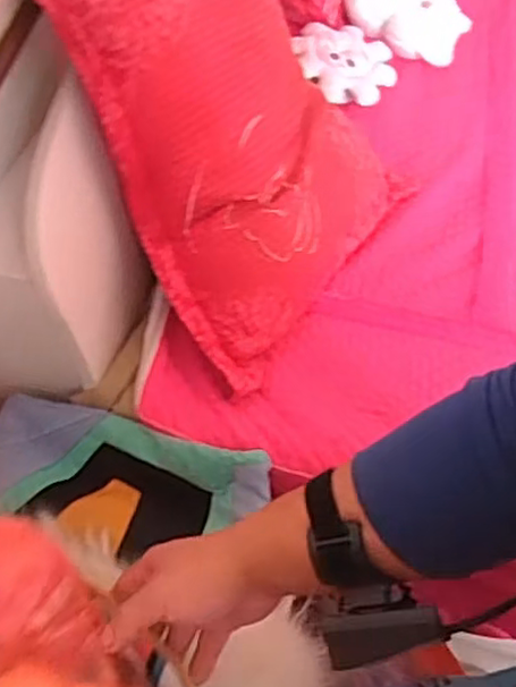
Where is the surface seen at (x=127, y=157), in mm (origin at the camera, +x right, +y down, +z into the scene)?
(-130, -186, 731)

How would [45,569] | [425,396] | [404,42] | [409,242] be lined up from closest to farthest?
1. [45,569]
2. [425,396]
3. [409,242]
4. [404,42]

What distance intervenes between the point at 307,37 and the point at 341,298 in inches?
18.50

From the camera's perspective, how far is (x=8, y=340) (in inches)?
32.70

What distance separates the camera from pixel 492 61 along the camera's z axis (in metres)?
1.348

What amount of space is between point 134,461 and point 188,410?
7.6 centimetres

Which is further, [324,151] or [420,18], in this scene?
[420,18]

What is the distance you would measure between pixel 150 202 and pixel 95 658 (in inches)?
17.06

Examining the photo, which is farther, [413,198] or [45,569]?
[413,198]

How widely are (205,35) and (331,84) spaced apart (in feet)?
1.374

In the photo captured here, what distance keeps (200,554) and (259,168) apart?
0.452 meters

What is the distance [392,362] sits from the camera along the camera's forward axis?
0.886m

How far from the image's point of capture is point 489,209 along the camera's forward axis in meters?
1.119

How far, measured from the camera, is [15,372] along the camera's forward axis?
85.9 cm

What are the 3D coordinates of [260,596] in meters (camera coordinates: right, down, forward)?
(0.000, 0.163, 0.493)

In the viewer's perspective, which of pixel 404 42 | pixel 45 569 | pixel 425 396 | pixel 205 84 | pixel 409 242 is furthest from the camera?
pixel 404 42

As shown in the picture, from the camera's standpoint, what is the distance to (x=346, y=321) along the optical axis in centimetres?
90.5

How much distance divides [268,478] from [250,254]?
0.754ft

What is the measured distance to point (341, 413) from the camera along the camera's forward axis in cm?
82.6

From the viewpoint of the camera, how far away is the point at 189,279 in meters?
0.776

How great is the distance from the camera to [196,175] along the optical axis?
0.753m

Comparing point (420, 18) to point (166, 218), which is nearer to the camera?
point (166, 218)

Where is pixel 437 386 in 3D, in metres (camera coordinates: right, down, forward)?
(0.201, 0.047, 0.873)
